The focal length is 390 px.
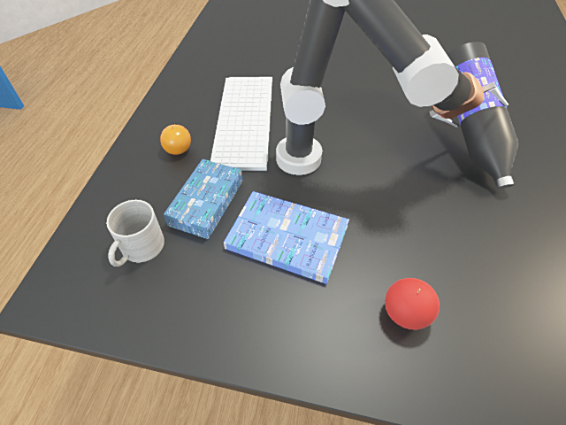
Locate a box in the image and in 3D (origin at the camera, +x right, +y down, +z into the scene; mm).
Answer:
(203, 198), at (-162, -27, 784)

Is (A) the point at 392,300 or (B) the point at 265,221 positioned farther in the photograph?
(B) the point at 265,221

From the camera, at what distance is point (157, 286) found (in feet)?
2.300

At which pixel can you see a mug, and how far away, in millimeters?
[132, 223], 761 millimeters

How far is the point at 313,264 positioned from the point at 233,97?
545 mm

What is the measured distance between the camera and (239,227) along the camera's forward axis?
2.498 feet

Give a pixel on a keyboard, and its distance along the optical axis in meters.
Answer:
(244, 124), 0.966 meters

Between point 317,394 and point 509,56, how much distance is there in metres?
1.096

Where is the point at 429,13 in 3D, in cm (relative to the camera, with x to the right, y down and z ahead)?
(47.9, -65.7, 135.1)

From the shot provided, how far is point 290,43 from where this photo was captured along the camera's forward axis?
1.241m

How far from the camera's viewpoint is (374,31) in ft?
2.038

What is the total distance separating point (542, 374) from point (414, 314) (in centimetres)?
20.8

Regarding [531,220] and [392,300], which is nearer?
[392,300]

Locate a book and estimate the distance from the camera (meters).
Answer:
[287, 235], 0.751 meters

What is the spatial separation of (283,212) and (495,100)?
19.06 inches

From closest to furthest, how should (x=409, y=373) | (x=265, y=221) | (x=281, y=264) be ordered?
(x=409, y=373) < (x=281, y=264) < (x=265, y=221)

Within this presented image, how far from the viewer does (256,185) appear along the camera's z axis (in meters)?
0.861

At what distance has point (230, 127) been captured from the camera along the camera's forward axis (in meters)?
0.958

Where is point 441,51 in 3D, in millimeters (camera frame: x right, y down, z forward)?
(243, -248, 634)

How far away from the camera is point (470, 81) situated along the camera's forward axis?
2.390 ft

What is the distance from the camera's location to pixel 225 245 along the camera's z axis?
745mm
